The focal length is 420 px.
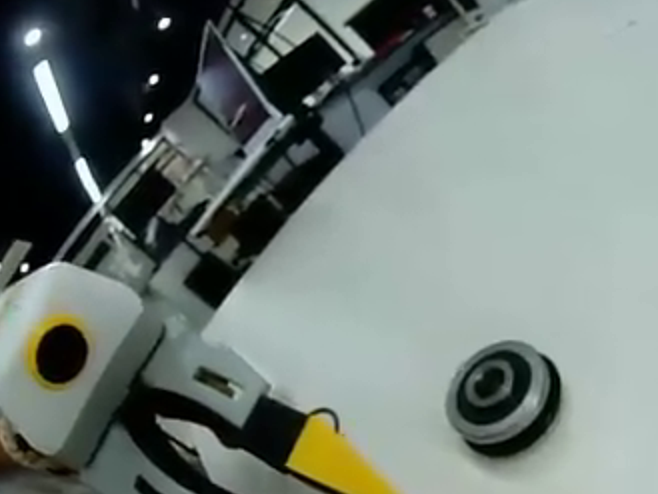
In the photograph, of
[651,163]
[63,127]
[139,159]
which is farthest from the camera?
[139,159]

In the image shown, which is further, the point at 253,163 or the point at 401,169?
the point at 253,163

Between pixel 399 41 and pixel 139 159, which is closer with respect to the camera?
pixel 399 41

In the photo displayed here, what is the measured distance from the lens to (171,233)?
365.6 cm

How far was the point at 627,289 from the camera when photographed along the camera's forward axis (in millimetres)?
140

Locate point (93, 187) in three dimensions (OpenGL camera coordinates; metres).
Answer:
(-3.023, 0.906, -4.837)

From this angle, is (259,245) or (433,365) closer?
(433,365)

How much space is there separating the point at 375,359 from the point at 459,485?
0.346ft

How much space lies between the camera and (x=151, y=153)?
512.0 centimetres

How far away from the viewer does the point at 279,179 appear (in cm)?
307.8

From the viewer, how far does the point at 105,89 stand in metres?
3.693

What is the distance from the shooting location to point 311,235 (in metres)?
0.513

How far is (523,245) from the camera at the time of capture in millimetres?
211

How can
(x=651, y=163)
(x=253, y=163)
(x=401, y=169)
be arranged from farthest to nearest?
(x=253, y=163) → (x=401, y=169) → (x=651, y=163)

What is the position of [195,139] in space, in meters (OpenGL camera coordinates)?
(-1.747, 1.462, -5.252)

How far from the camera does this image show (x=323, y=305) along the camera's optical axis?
0.342m

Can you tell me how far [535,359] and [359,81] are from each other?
2.178 m

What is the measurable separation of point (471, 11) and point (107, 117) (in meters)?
3.807

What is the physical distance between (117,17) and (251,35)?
1.761 m

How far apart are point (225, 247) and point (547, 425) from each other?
3760mm

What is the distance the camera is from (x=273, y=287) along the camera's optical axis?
473 mm

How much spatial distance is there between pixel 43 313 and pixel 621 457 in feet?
0.647

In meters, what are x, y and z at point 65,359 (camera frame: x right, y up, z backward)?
(-0.098, -0.035, -0.129)
